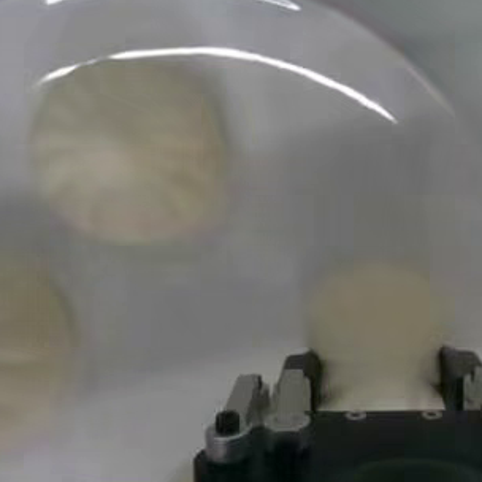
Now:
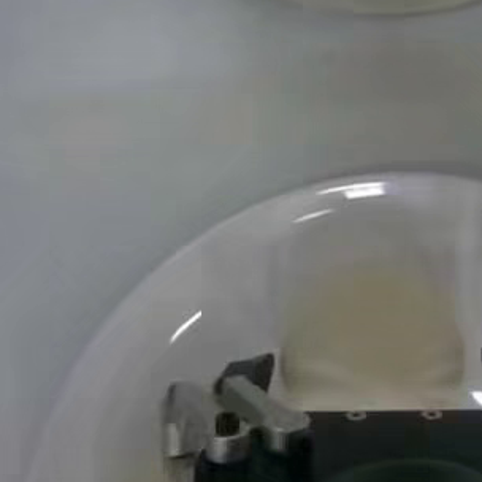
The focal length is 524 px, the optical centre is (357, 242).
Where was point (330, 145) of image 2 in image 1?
out of view
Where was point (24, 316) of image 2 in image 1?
out of view
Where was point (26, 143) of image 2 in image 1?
out of view
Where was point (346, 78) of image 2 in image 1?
out of view
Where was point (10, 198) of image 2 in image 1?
out of view
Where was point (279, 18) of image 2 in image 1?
out of view
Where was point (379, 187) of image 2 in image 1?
out of view
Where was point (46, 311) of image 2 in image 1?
out of view
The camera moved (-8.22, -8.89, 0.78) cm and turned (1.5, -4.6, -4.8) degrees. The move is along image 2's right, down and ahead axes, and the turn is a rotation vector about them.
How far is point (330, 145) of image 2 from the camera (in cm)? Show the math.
In image 1: out of view, so can't triangulate
Estimated depth ~ 25.2 cm
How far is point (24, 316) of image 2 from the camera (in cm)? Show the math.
In image 1: out of view, so can't triangulate
Estimated depth ~ 23.5 cm
